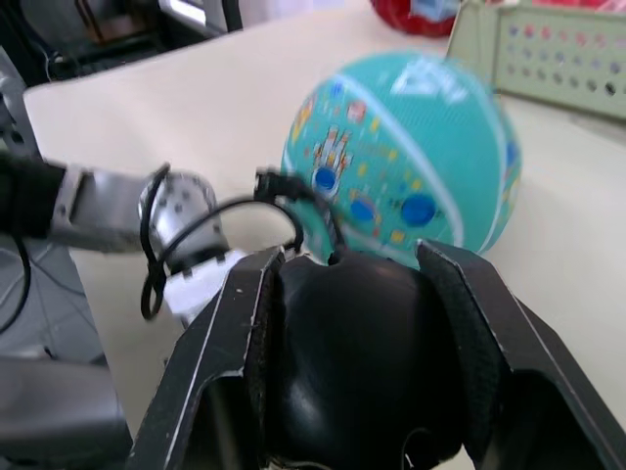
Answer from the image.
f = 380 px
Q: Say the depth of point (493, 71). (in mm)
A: The z-distance from the camera to point (493, 71) is 502 mm.
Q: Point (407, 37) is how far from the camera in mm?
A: The depth at point (407, 37) is 678 mm.
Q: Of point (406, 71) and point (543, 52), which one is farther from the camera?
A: In terms of distance to the camera, between point (543, 52) and point (406, 71) the larger belongs to point (543, 52).
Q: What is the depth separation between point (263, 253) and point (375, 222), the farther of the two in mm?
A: Point (375, 222) is more remote from the camera than point (263, 253) by 154 mm.
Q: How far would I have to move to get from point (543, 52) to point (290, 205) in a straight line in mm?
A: Taking depth into account, point (543, 52) and point (290, 205) are 406 mm apart.
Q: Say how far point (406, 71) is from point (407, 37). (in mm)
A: From point (406, 71) to point (407, 37) it is 508 mm.
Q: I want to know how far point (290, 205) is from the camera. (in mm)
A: From the lens, point (290, 205) is about 257 mm away.
